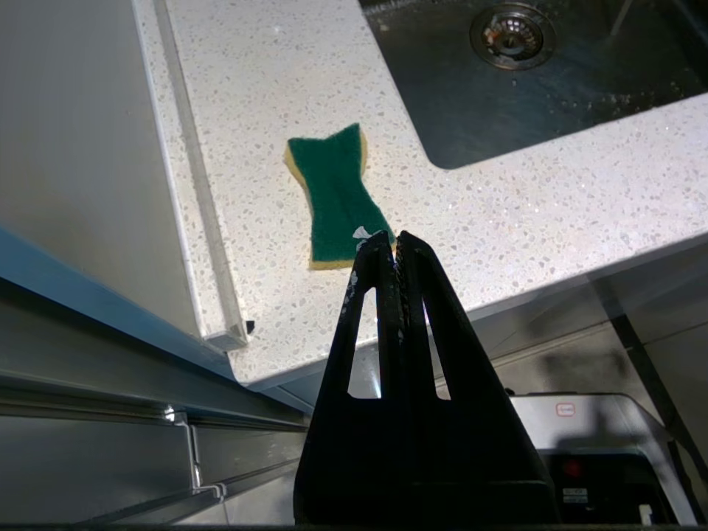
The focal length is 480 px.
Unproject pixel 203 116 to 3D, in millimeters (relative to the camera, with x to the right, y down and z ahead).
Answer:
(-116, -114, 367)

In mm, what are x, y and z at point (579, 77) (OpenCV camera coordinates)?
(302, -253, 645)

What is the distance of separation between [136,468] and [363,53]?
329 mm

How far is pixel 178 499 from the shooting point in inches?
11.04

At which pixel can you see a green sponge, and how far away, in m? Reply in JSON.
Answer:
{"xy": [337, 195], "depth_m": 0.329}

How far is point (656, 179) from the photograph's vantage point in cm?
33.0

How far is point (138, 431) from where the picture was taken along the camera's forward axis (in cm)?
25.9

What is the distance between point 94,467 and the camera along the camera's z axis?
21.0cm

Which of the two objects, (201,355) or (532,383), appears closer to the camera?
(201,355)

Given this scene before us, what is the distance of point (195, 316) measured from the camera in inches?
10.54

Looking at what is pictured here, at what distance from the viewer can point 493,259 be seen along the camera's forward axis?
315 millimetres

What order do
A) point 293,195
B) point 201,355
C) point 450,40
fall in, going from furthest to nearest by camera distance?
point 450,40, point 293,195, point 201,355

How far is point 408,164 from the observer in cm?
34.2

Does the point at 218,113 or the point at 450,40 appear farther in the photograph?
the point at 450,40

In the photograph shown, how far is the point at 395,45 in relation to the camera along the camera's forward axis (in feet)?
2.183

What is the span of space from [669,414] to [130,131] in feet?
3.638

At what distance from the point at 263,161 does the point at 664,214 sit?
278 mm

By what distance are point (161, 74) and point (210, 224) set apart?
11.6 cm
